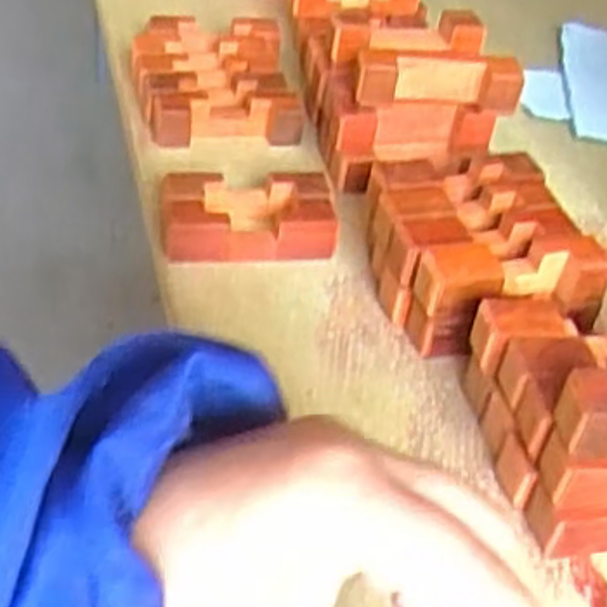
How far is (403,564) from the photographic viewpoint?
0.698 ft

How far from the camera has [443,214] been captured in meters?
0.43

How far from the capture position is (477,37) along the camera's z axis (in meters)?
0.52

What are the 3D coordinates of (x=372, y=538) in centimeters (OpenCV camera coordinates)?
(1.4, 4.9, 21.1)

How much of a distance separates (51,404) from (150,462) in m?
0.03

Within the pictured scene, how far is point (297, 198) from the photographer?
46.5 centimetres

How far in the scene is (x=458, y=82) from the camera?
490 mm

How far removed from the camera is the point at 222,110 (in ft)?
1.75

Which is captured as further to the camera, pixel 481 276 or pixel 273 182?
pixel 273 182

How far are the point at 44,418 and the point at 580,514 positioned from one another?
196 mm

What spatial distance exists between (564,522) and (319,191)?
19.4 centimetres

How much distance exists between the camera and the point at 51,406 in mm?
222

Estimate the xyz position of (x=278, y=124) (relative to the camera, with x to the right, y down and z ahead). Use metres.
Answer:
(-0.013, -0.092, 0.521)

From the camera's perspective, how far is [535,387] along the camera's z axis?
1.173ft

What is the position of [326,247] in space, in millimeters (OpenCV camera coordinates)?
(10, -25, 460)

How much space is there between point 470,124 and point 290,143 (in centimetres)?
9.2

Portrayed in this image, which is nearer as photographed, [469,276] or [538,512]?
[538,512]

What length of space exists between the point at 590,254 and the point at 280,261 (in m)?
0.13

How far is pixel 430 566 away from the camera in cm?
21.4

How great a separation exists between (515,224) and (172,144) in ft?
0.58

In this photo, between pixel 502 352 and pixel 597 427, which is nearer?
pixel 597 427

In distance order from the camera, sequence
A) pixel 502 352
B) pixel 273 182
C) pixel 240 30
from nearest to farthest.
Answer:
pixel 502 352, pixel 273 182, pixel 240 30

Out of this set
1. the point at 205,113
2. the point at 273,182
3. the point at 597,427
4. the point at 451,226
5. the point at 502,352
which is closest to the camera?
the point at 597,427
